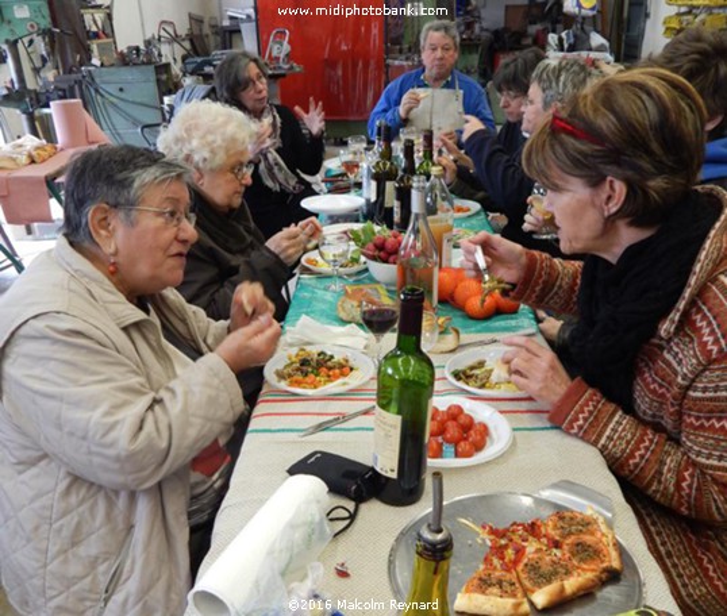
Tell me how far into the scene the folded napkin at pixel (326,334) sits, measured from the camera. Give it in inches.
75.5 inches.

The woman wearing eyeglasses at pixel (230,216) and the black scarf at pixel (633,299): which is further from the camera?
The woman wearing eyeglasses.

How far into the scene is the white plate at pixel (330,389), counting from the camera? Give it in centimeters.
170.8 centimeters.

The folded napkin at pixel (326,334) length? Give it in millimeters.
173 millimeters.

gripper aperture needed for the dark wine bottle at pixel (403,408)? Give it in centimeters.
7.9 centimeters.

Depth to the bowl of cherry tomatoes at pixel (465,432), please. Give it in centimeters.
157.1 centimeters.

